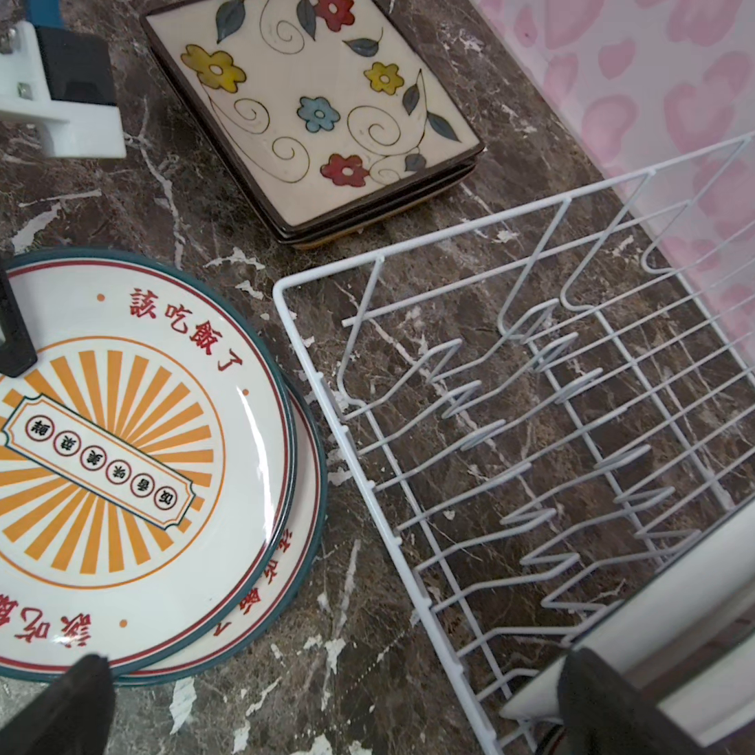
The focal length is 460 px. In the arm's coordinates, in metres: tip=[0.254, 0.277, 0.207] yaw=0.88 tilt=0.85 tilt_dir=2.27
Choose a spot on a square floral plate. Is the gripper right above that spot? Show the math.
Square floral plate: at (341, 133)
Going straight down, the gripper lands at: (266, 632)
Offset right in the picture: about 0.043 m
Offset up in the picture: about 0.347 m
Picture right, in the arm's axes = (cos(yaw), sin(yaw)) = (cos(0.88), sin(0.88)) = (0.637, 0.771)
Picture up, in the arm's axes = (-sin(yaw), cos(yaw)) = (-0.771, 0.637)
Move = offset right * picture right + offset up * picture up = 0.043 * (0.637, 0.771) + 0.347 * (-0.771, 0.637) = (-0.240, 0.254) m
New position = tip + move = (0.254, 0.277) + (-0.240, 0.254) = (0.014, 0.531) m
Distance to move = sqrt((-0.240)^2 + 0.254^2) = 0.349 m
Lined up (within 0.02 m)? 0.349 >= 0.02, so no
